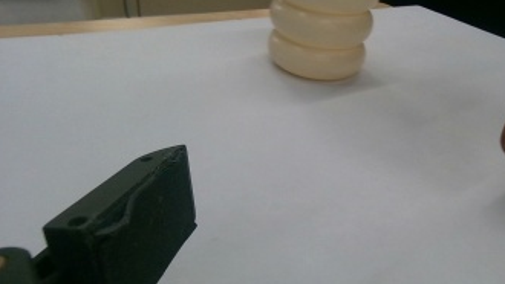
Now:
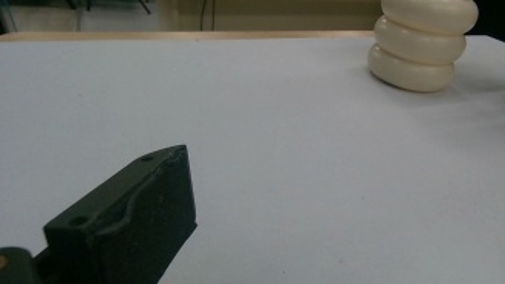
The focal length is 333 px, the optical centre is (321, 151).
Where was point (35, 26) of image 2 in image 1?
out of view
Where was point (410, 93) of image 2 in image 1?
[318, 84]
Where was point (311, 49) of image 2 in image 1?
[211, 37]
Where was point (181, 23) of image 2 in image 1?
[101, 5]
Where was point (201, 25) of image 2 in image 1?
[124, 4]
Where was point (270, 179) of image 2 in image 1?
hidden
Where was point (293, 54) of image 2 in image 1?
[186, 45]
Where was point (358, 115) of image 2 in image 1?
[248, 119]
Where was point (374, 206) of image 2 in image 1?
[236, 249]
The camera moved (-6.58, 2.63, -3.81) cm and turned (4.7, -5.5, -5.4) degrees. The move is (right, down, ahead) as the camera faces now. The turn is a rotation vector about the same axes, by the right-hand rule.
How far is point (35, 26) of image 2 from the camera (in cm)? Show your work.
In image 1: out of view, so can't triangulate
Depth ≈ 229.3 cm
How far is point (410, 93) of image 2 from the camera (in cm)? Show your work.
In image 1: (318, 84)
Lens distortion: small
Corrected for the turn = (318, 84) rotated by (-4.7, 5.5, 5.4) degrees = (355, 113)
Disparity in x = 355 - 410 = -55 px
Pixels from centre = 355 - 321 = 34 px
Depth = (focal length · move right - pixels from centre · move ahead) / disparity = (333 · (-6.58) - 34 · (-3.81)) / (-55) = (-2191.14 - (-129.54)) / (-55) = -2061.6 / (-55) = 37.5 cm
